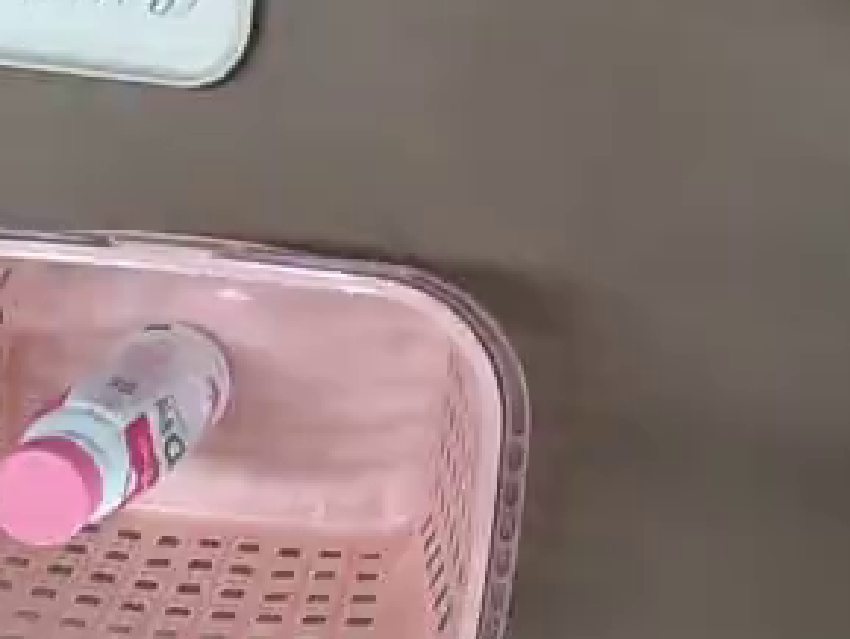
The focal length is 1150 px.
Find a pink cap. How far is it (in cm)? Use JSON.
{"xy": [48, 484], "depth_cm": 42.6}
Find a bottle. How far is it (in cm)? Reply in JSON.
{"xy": [133, 419], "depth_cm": 47.7}
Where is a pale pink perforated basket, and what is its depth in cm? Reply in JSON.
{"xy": [316, 572], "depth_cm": 59.8}
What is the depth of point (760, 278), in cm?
61.6
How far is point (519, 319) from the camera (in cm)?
62.2
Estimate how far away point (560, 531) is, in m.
0.641
